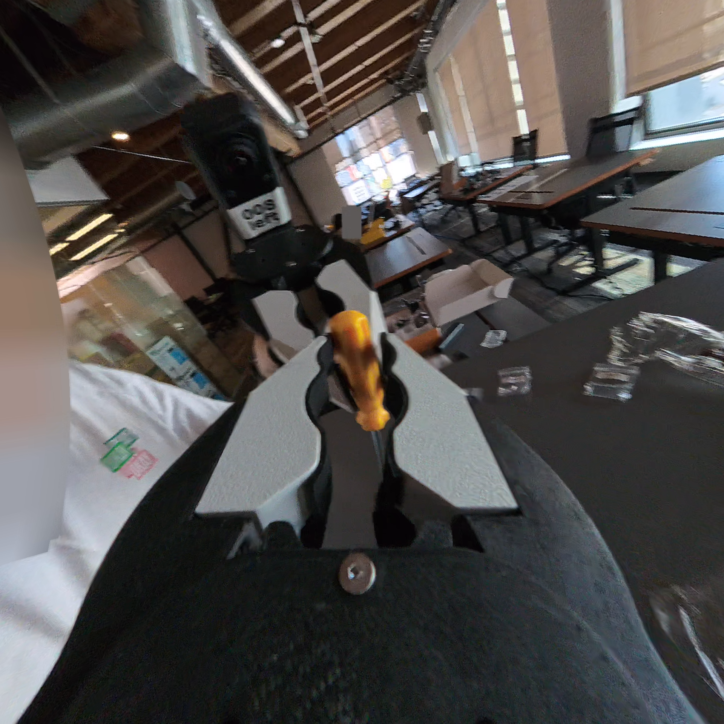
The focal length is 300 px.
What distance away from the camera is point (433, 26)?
4.96 m

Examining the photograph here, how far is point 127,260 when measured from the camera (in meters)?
3.22

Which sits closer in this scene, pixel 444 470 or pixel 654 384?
pixel 444 470

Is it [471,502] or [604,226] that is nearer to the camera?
[471,502]

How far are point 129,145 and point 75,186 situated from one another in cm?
161.6

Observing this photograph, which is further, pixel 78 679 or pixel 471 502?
pixel 471 502

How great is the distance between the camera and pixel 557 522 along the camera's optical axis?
61 mm

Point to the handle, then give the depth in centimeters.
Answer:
[355, 371], 13.8 centimeters

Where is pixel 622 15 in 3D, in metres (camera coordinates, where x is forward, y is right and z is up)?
(3.096, 2.654, 3.534)

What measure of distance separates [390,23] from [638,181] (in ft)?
14.11

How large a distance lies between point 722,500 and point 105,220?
4.54m

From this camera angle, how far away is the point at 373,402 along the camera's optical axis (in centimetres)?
15.0

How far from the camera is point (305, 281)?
0.698 feet

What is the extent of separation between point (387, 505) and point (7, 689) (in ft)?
1.01

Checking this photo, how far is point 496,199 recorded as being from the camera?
272.4 centimetres

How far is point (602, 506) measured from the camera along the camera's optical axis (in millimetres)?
264

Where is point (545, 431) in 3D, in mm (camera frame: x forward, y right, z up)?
(346, 209, -79)

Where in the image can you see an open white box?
(466, 289)

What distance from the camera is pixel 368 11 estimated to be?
4.48 meters
